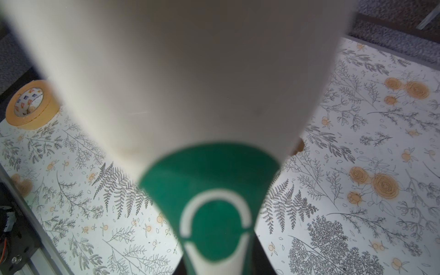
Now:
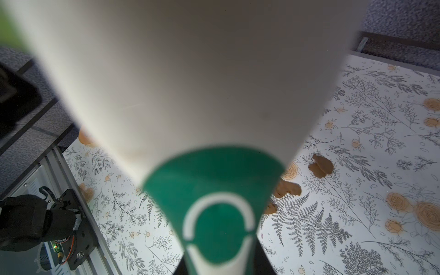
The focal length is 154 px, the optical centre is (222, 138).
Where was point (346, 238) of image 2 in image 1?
[313, 212]
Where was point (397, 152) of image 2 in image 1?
[361, 129]
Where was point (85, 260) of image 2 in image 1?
[25, 265]
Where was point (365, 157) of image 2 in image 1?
[333, 134]
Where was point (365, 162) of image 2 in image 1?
[333, 139]
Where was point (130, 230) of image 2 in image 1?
[84, 225]
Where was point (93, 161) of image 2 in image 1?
[29, 147]
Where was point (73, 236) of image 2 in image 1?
[6, 238]
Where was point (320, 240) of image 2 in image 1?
[290, 217]
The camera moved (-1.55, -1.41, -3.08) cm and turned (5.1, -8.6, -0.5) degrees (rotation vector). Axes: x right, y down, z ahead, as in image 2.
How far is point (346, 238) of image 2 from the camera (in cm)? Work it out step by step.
Match in image 1: (313, 212)
Lens distortion: small, but non-square pixels can throw off triangulation
Estimated depth ≈ 25.7 cm
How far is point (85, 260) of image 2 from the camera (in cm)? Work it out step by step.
Match in image 1: (25, 265)
Lens distortion: small, but non-square pixels can throw off triangulation
Estimated depth ≈ 36.0 cm
